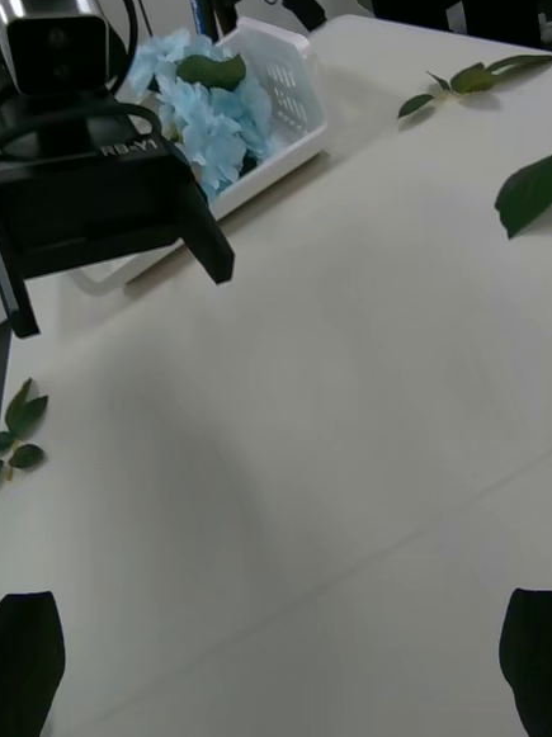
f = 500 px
### Which is farther away in this picture, the spot at [542, 258] or the spot at [495, 122]?
The spot at [495, 122]

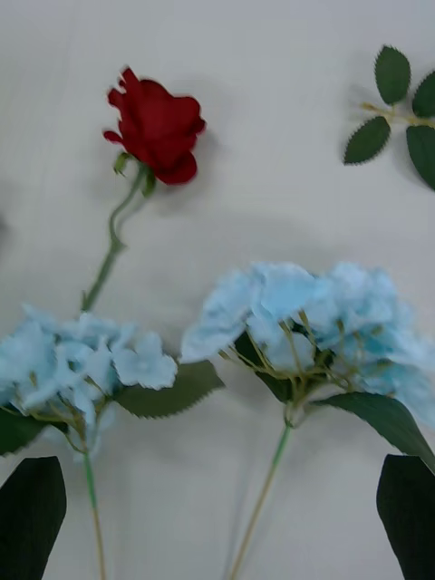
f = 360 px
### Which is farther away in this picture, the spot at [330, 223] or the spot at [70, 353]?
The spot at [330, 223]

